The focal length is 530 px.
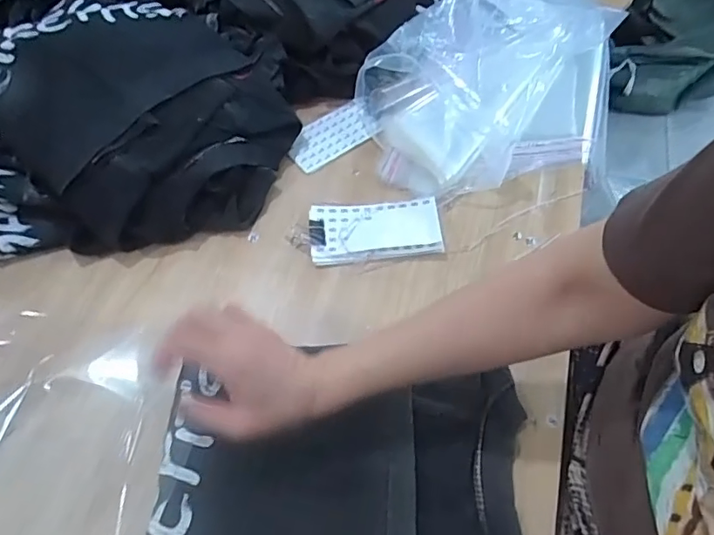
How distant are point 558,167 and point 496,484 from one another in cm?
37.5

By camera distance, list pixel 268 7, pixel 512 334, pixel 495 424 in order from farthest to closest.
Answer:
pixel 268 7 > pixel 495 424 > pixel 512 334

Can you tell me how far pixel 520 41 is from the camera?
2.164ft

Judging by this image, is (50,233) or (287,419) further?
(50,233)

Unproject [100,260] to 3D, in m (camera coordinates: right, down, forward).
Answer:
(-0.273, -0.009, 0.579)

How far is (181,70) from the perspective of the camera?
1.964 ft

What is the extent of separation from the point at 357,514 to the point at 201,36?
562mm

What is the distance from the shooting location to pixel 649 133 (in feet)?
5.665

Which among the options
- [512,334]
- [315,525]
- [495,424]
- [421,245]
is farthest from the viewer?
[421,245]

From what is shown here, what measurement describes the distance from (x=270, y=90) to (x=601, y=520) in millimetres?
548

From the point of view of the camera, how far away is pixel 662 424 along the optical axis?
0.355m

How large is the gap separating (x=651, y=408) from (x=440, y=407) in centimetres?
17.0

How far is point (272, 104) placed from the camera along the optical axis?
63.2 centimetres

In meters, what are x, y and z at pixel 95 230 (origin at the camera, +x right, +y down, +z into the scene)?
(-0.263, -0.039, 0.544)

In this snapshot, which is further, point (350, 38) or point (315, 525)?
point (350, 38)

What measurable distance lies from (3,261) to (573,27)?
73.3cm

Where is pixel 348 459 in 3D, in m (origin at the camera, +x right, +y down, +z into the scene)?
(-0.006, 0.157, 0.452)

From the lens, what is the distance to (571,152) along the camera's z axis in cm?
64.1

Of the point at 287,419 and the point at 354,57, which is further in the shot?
the point at 354,57

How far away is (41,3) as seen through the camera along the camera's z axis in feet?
2.366

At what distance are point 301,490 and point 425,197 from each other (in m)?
0.327

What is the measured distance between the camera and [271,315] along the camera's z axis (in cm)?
55.6

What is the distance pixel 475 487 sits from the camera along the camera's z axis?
44.7 centimetres
